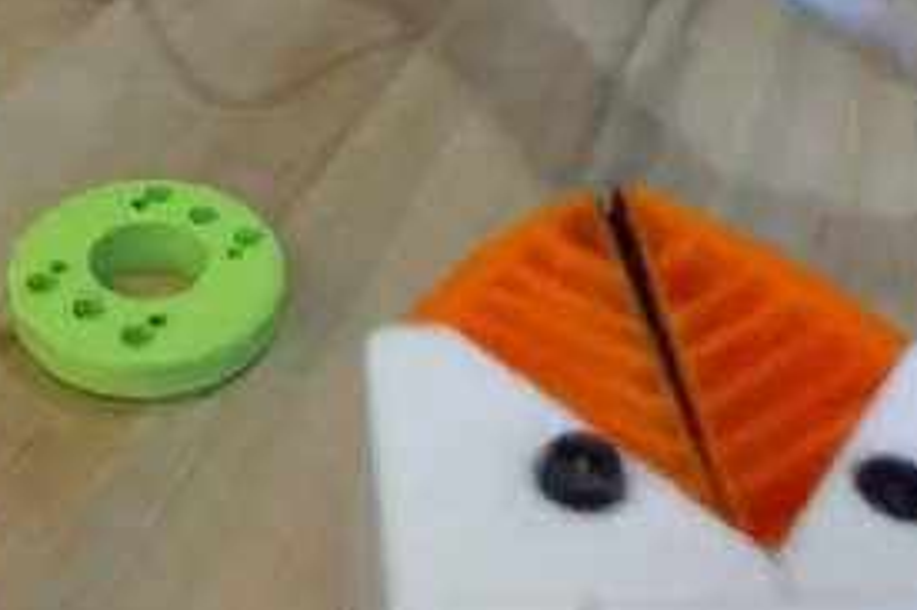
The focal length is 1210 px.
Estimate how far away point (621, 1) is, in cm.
59.4
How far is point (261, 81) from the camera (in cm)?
51.5
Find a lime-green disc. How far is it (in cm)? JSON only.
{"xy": [145, 268], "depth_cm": 41.3}
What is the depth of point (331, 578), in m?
0.33
